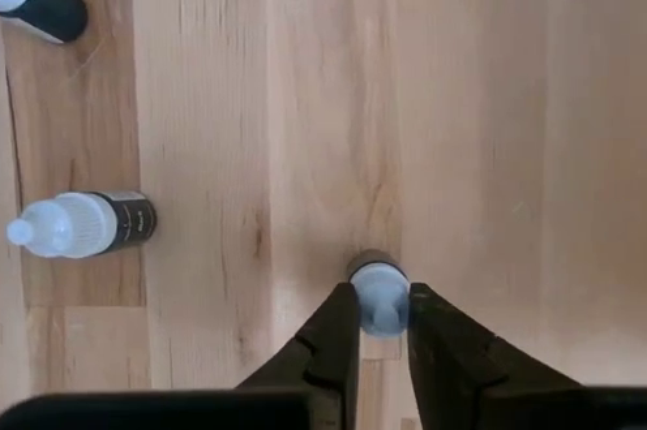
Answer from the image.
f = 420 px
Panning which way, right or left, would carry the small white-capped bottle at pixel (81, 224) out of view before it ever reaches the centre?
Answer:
right
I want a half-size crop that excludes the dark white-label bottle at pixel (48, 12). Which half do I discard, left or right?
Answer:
left
